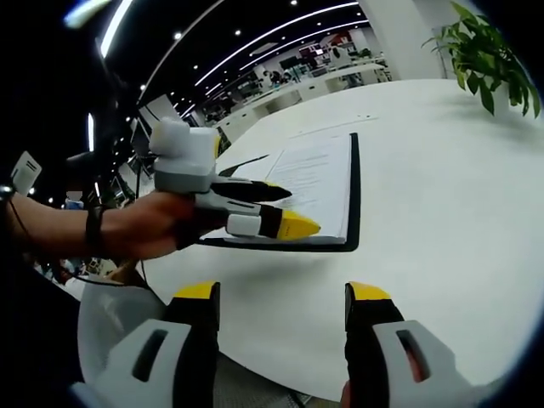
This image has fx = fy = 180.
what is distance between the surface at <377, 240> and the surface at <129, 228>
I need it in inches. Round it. Roughly 11 in.
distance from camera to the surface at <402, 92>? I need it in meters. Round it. Estimated at 0.49 m.
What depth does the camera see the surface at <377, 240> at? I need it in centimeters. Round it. It's roughly 18 cm from the lens.
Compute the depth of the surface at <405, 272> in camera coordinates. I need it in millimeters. The camera is 140 mm from the surface at <405, 272>.
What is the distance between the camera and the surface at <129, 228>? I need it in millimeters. Close to 140 mm.
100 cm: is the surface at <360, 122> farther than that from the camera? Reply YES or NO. NO.
